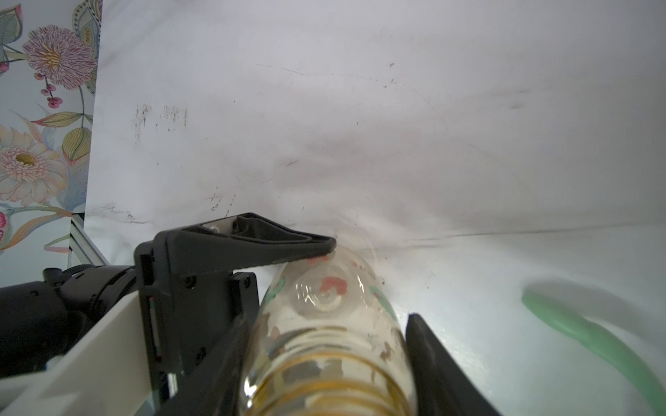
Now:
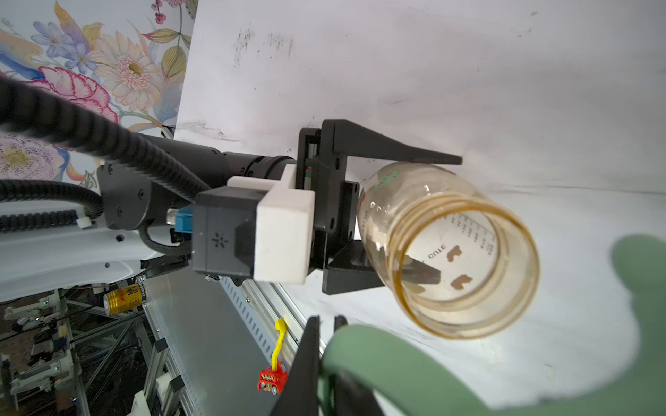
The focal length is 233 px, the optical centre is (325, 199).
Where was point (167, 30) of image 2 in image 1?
[65, 113]
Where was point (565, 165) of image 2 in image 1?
[458, 212]
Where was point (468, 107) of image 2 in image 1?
[357, 161]
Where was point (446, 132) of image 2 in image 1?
[343, 190]
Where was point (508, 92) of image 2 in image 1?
[388, 142]
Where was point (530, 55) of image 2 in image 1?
[398, 104]
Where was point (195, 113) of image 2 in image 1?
[103, 196]
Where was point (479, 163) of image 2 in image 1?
[380, 219]
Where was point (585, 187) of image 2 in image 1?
[483, 233]
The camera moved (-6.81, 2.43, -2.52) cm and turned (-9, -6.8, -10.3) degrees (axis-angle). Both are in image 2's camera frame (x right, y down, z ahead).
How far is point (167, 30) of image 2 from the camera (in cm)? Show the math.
In image 1: (65, 113)
Lens distortion: small, but non-square pixels can throw off triangulation
Depth ≈ 47.5 cm
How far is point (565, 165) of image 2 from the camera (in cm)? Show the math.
In image 1: (458, 212)
Lens distortion: small
Without the rotation = (458, 212) rotated by (9, 6.8, 10.3) degrees = (495, 203)
Disparity in x = 495 − 565 = -70 px
Pixels from centre = 495 − 325 = 170 px
Depth = (focal length × move right − pixels from centre × move ahead) ÷ disparity = (233 × (-6.81) − 170 × (-2.52)) ÷ (-70) = (-1586.73 − (-428.4)) ÷ (-70) = -1158.33 ÷ (-70) = 16.5 cm
